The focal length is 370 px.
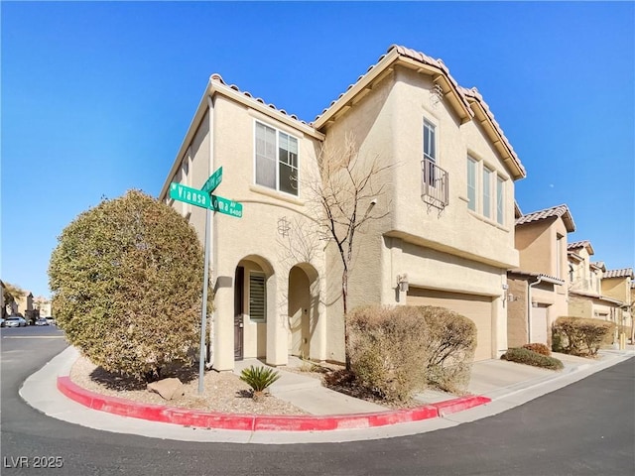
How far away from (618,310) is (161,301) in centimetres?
3793

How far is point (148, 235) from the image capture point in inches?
269

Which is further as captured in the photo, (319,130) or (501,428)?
(319,130)

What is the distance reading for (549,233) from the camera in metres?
20.6

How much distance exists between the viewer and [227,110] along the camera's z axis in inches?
368

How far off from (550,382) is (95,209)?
41.0ft

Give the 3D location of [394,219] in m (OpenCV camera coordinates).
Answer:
(1.92, -0.46, 9.20)

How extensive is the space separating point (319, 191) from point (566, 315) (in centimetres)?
1802

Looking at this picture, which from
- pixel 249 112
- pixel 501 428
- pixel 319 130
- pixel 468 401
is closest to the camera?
pixel 501 428

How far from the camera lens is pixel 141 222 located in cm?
694

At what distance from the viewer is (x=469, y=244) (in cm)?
1238

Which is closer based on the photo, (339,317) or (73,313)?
(73,313)

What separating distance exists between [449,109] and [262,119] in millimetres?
6220

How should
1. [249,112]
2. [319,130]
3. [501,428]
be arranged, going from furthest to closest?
[319,130]
[249,112]
[501,428]

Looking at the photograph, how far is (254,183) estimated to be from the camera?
9695mm

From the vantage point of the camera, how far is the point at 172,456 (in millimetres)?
4383

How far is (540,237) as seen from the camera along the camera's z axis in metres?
21.0

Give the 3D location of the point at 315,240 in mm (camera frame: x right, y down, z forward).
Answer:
(-73, 73, 10867)

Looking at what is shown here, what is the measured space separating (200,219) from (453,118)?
8.69 metres

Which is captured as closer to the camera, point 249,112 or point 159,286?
point 159,286

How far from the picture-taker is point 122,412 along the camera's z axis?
593 cm

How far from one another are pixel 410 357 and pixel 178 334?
424cm

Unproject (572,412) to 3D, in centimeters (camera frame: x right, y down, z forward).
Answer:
(512, 349, 740)
